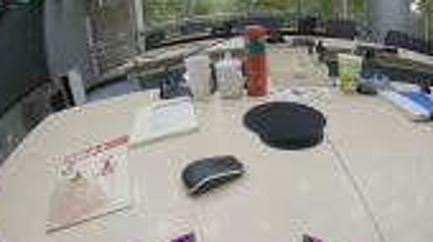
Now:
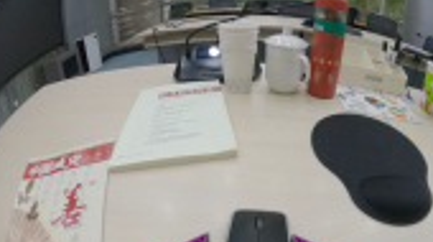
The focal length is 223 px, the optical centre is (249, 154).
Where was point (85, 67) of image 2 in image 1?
[70, 101]
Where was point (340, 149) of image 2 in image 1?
[259, 120]
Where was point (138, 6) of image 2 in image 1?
[114, 39]
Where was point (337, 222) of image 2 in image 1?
[251, 150]
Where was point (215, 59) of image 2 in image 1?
[186, 81]
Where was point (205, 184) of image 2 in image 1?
[183, 144]
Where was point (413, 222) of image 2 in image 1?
[305, 148]
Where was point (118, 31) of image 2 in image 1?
[97, 65]
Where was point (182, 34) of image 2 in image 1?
[159, 64]
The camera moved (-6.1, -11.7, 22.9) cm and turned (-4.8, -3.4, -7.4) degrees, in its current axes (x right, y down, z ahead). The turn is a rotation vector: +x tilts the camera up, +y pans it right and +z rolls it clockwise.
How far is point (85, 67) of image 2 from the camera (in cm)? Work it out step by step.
Same point in image 1: (70, 101)
Lens distortion: too large to triangulate
Estimated depth ≈ 300.7 cm
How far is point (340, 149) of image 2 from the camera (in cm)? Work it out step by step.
Same point in image 1: (259, 120)
Lens distortion: too large to triangulate
Estimated depth ≈ 30.7 cm
